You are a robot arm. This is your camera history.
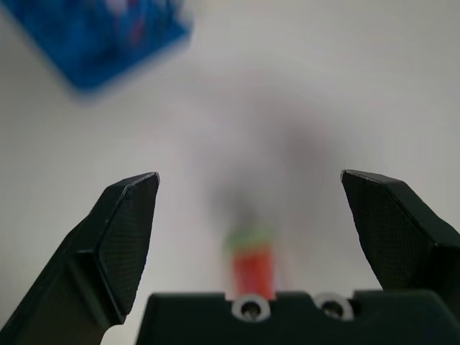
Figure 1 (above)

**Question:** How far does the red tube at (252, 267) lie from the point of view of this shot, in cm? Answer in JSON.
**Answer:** {"answer_cm": 19.2}

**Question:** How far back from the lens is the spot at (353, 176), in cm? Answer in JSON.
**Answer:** {"answer_cm": 9.5}

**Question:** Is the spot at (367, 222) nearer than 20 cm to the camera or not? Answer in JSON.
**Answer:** {"answer": true}

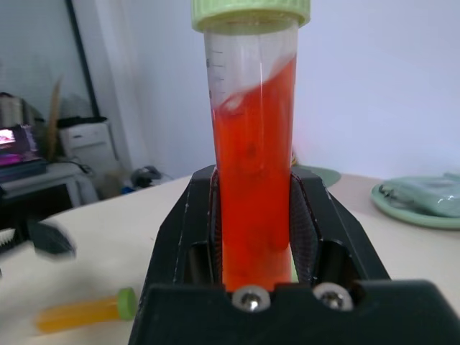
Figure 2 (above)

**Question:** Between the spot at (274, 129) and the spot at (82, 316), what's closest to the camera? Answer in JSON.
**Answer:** {"answer": "spot at (274, 129)"}

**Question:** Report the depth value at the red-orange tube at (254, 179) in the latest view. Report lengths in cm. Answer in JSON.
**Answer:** {"answer_cm": 8.2}

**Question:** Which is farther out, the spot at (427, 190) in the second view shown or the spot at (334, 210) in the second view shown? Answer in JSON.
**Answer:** {"answer": "spot at (427, 190) in the second view shown"}

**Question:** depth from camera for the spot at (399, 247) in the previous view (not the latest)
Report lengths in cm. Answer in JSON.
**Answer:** {"answer_cm": 7.0}

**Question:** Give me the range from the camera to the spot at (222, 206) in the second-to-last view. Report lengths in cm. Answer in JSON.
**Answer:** {"answer_cm": 21.7}

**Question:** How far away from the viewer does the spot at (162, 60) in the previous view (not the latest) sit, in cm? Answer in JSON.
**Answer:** {"answer_cm": 26.7}

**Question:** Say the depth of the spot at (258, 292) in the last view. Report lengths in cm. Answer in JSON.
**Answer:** {"answer_cm": 6.0}

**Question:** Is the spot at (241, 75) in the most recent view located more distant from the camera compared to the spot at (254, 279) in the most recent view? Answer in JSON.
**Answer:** {"answer": false}

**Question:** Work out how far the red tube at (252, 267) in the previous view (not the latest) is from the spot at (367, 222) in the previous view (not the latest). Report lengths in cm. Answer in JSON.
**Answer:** {"answer_cm": 12.0}

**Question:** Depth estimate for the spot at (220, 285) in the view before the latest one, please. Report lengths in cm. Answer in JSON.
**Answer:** {"answer_cm": 19.0}

